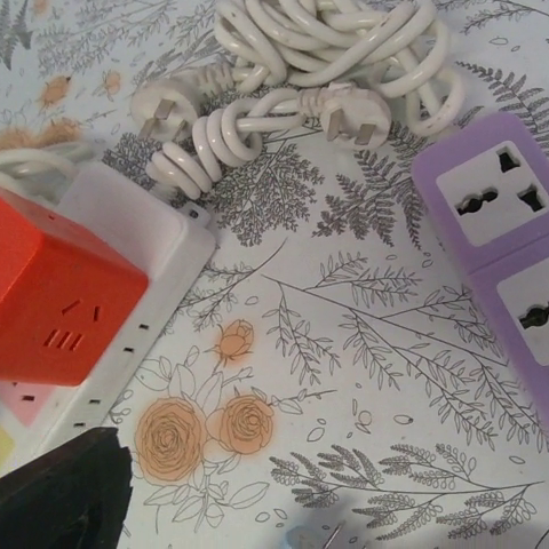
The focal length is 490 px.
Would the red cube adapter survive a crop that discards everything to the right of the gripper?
Yes

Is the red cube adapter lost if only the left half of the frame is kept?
No

